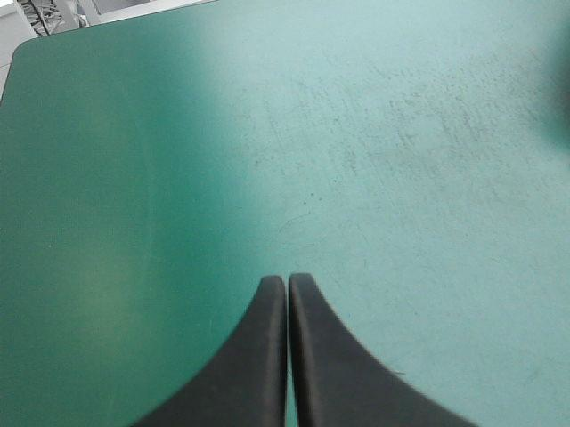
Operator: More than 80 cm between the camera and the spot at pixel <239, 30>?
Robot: No
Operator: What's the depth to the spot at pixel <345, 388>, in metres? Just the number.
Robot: 0.067
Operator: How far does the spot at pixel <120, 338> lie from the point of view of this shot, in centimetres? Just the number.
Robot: 38.2
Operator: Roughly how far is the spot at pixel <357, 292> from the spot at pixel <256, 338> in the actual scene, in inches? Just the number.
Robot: 12.4
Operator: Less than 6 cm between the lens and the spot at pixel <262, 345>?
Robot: No
